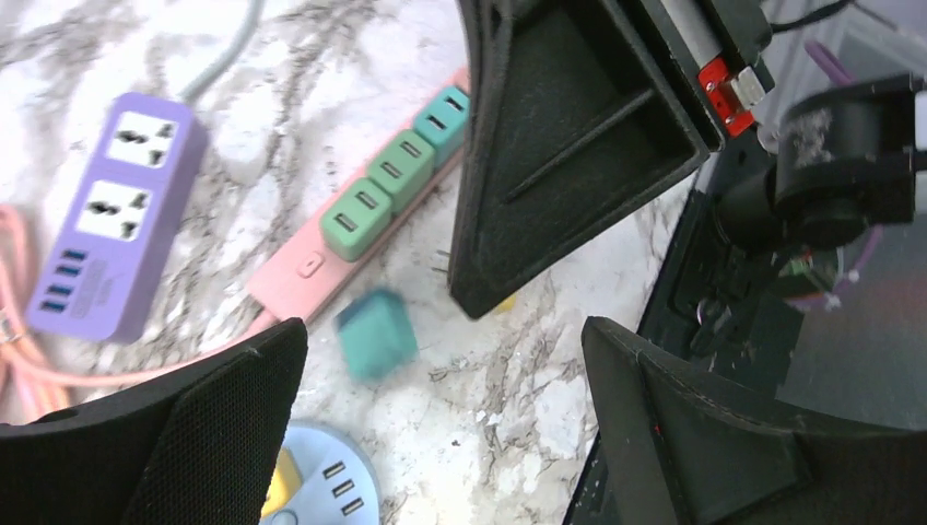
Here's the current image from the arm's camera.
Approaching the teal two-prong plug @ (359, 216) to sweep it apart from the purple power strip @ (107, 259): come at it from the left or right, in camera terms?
left
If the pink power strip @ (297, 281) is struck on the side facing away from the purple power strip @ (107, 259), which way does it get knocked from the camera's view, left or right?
left
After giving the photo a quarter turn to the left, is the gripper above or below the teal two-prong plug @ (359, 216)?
above
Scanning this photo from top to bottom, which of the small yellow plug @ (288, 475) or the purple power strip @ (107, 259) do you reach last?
the small yellow plug
